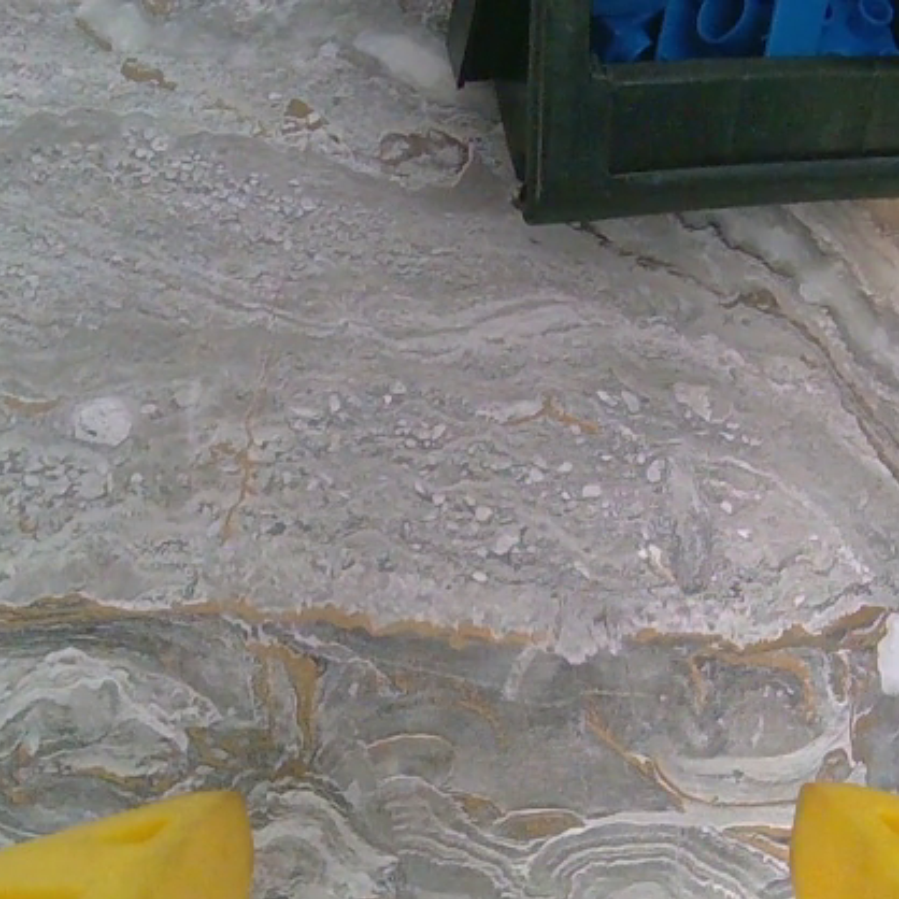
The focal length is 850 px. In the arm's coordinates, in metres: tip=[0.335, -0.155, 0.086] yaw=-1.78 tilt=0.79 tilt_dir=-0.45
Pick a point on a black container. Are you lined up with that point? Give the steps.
Black container: pixel (775, 127)
Spot straight below the gripper: (429, 818)
Offset right in the picture ≈ 0.062 m
Offset up in the picture ≈ 0.136 m
Picture right, in the arm's axes = (cos(yaw), sin(yaw)) = (cos(-1.78), sin(-1.78)) = (-0.208, -0.978)
Picture up, in the arm's axes = (-sin(yaw), cos(yaw)) = (0.978, -0.208)
Move = offset right × picture right + offset up × picture up = 0.062 × (-0.208, -0.978) + 0.136 × (0.978, -0.208) = (0.120, -0.089) m
Target = tip + move = (0.335, -0.155) + (0.120, -0.089) = (0.455, -0.244) m
Distance to move = √(0.120² + (-0.089)²) = 0.149 m
Lined up (within 0.02 m)? 0.149 ≥ 0.02, so no
